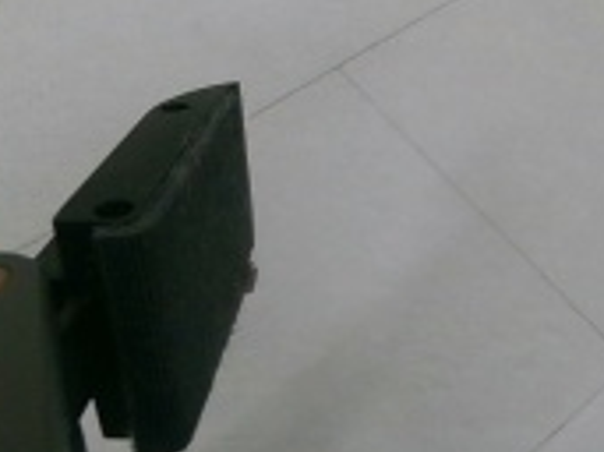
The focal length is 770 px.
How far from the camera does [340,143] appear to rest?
0.556 ft

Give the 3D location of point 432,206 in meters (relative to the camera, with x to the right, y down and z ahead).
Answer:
(0.028, -0.004, 0.161)

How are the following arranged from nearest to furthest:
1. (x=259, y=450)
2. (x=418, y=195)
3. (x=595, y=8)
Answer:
(x=259, y=450), (x=418, y=195), (x=595, y=8)

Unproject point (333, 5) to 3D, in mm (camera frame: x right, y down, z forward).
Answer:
(8, -55, 190)

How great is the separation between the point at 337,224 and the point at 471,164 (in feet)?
0.109

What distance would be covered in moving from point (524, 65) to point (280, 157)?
0.063 meters

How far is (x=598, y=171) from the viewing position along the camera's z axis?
163mm

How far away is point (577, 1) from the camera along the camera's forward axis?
188mm

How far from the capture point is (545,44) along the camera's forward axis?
18.1 centimetres

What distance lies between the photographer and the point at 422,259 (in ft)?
0.507

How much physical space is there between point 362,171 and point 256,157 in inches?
0.90

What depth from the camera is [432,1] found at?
189 mm

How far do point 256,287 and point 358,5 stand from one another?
0.079m

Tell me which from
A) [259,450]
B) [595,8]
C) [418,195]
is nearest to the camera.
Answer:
[259,450]

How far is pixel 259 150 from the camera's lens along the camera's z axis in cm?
16.9

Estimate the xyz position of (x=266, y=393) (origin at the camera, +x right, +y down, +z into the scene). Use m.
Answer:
(-0.006, 0.031, 0.143)

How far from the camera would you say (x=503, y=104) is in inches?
6.82

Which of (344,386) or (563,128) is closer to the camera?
(344,386)

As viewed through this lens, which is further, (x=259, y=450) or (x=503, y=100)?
(x=503, y=100)

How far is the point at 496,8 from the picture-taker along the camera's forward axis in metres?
0.188

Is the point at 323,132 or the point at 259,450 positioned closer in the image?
the point at 259,450

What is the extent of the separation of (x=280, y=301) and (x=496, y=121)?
0.064 metres
